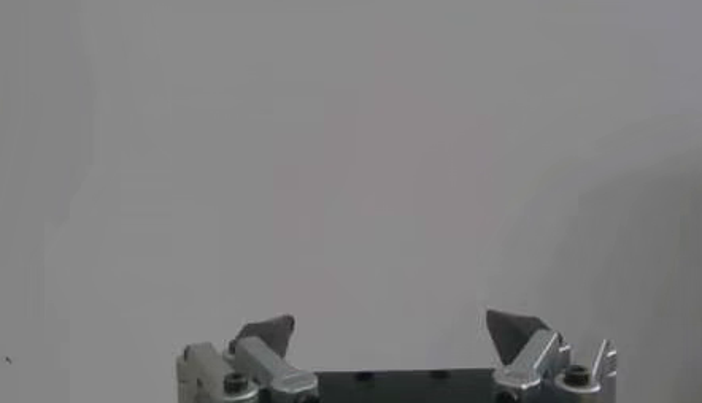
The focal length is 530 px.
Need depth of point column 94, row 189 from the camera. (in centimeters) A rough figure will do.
roughly 53 cm
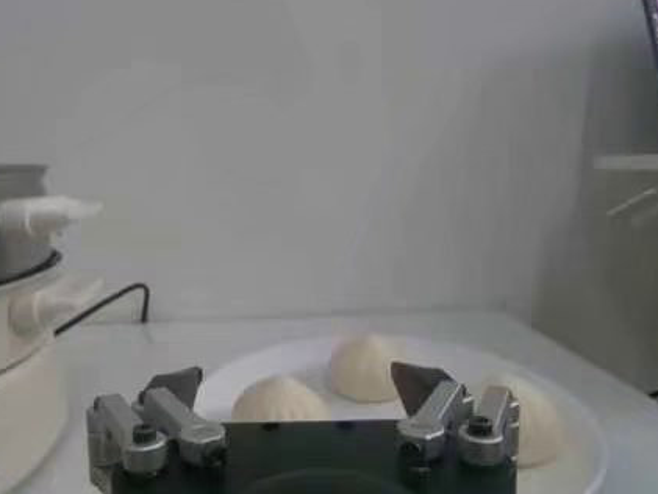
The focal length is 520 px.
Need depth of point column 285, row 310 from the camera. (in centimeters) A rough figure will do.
roughly 72 cm
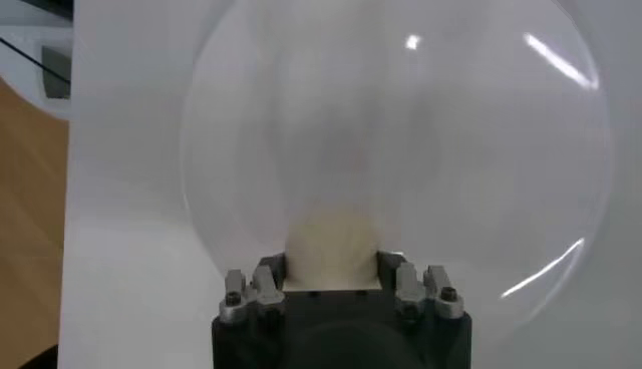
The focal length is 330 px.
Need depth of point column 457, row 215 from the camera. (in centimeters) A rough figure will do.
roughly 26 cm
